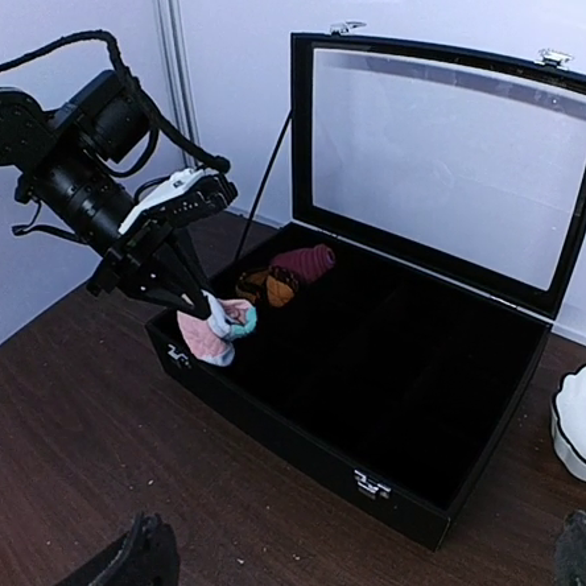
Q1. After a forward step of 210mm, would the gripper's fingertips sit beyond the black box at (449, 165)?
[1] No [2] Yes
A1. 1

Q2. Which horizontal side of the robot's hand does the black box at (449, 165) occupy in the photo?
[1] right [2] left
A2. 1

